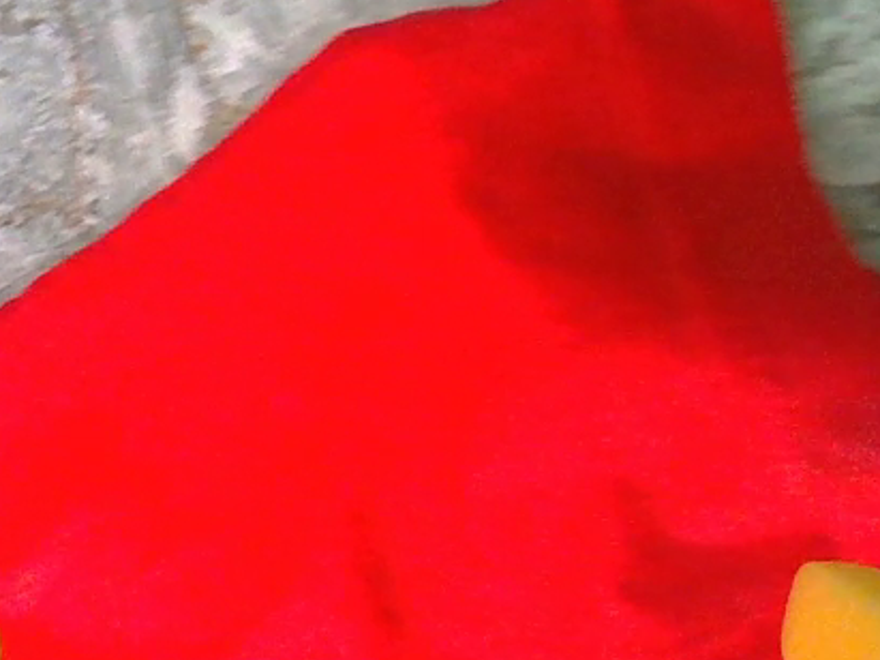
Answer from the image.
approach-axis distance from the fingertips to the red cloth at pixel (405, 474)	5.4 cm
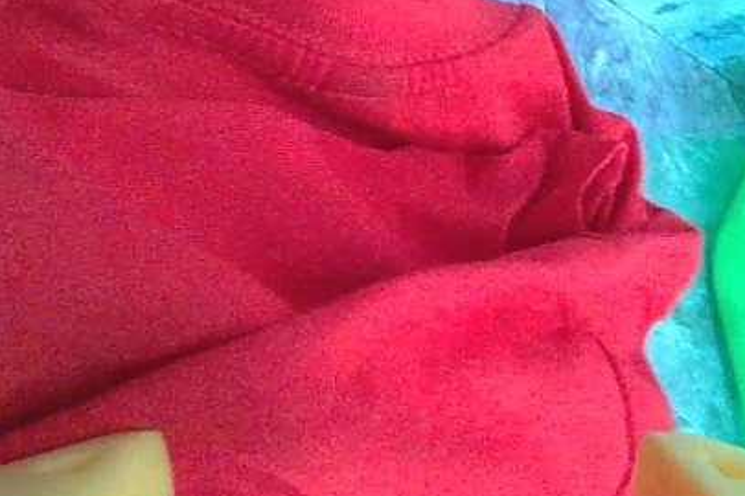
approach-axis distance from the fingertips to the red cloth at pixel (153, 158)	2.3 cm
